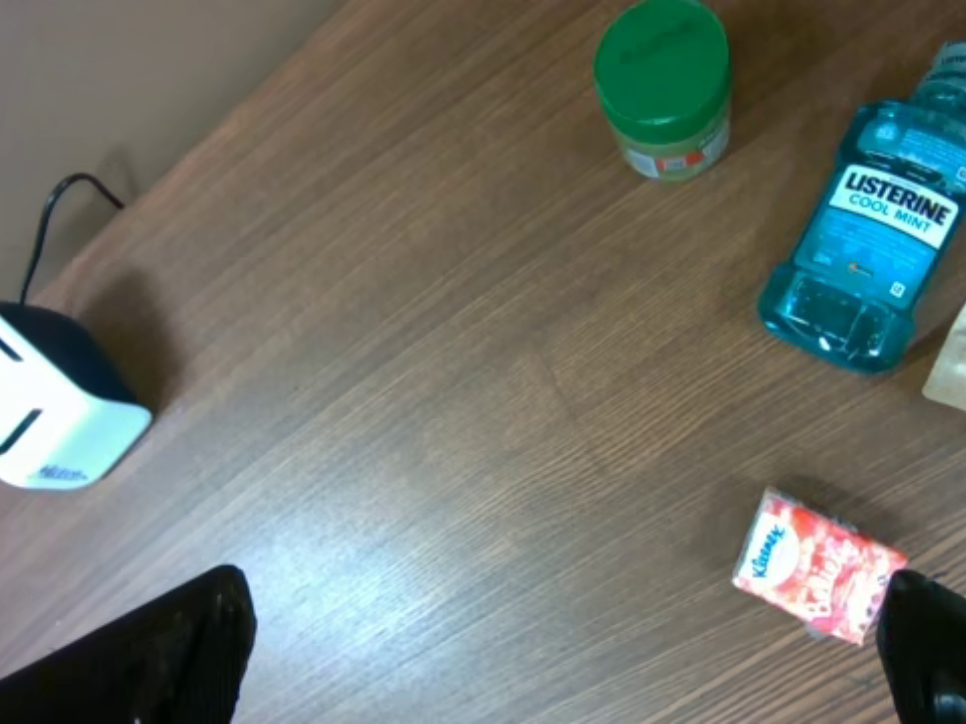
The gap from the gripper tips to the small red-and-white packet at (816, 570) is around 27 centimeters.
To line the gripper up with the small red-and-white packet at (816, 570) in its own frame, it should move 12 centimeters to the right and 16 centimeters down.
